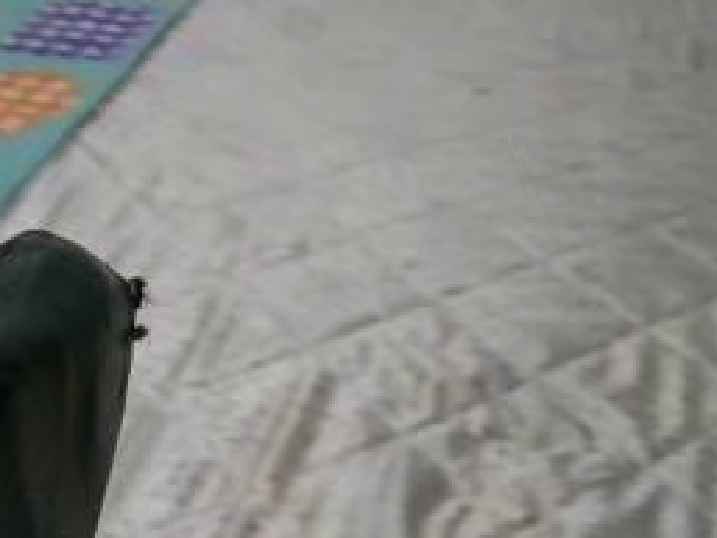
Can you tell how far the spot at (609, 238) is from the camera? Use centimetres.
82.7 cm
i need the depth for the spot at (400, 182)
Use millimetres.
894 mm
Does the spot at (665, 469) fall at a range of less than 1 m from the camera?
Yes
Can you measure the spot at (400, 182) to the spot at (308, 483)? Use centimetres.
34.3 cm
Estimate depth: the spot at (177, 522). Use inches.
23.1 in
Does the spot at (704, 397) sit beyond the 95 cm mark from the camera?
No
